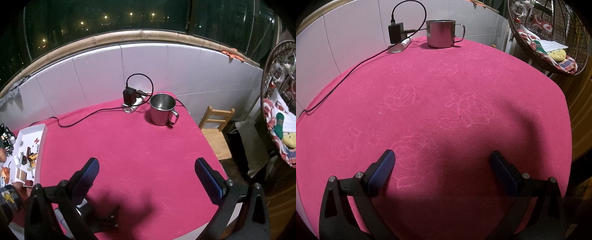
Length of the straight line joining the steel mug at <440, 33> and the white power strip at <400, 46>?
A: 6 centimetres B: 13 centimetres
B

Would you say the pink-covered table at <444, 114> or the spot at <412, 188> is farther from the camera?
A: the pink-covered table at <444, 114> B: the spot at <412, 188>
A

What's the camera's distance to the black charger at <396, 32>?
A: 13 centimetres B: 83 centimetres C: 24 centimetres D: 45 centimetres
C

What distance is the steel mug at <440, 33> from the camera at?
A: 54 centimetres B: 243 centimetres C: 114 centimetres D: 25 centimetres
D

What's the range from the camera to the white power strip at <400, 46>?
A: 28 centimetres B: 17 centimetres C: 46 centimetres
A

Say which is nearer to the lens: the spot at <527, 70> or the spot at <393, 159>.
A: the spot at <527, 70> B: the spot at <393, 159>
B

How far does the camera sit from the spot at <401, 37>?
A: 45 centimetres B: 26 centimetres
B

